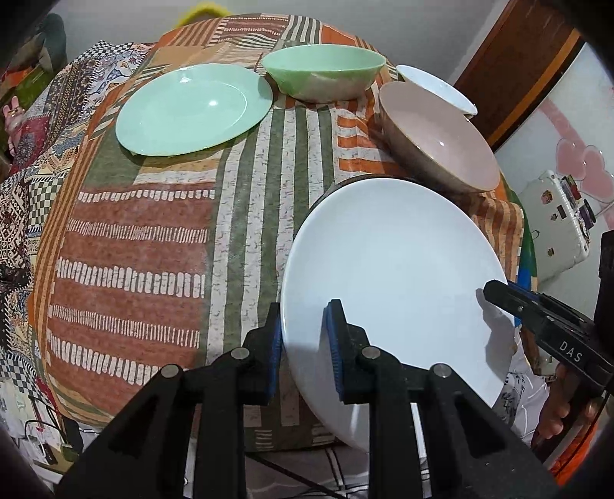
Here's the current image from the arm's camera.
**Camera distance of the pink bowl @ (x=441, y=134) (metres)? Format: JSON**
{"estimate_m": 0.229}

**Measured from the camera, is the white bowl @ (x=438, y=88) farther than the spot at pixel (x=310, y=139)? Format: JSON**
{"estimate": true}

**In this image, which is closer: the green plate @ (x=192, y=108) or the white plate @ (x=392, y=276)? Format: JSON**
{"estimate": "white plate"}

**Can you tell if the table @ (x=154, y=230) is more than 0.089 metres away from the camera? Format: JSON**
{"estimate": true}

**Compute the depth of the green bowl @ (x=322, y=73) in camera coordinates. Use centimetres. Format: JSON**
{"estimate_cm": 16.8}

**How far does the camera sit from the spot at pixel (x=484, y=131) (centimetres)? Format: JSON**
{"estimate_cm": 132.9}

